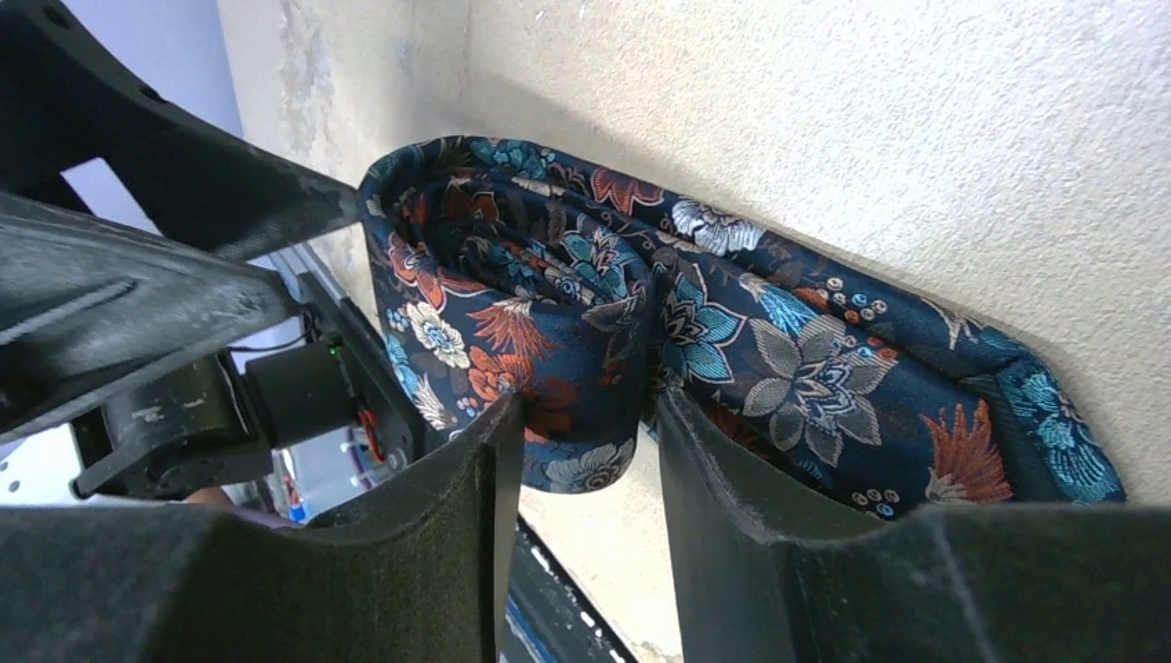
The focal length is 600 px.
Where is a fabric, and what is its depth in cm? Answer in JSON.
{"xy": [579, 290], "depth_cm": 16.5}
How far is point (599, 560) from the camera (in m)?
0.243
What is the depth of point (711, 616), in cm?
8.2
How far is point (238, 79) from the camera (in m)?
0.479
